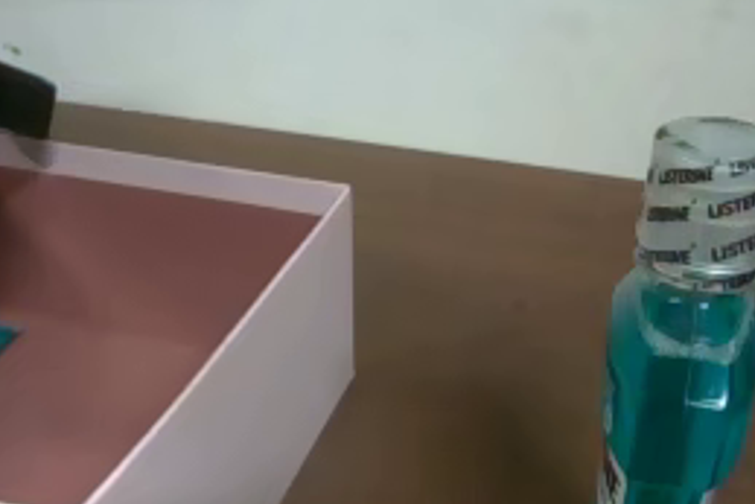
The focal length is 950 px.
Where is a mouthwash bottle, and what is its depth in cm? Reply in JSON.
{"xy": [686, 345], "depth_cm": 21.2}
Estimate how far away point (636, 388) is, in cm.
21.7
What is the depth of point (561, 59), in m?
0.604
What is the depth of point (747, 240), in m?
0.207
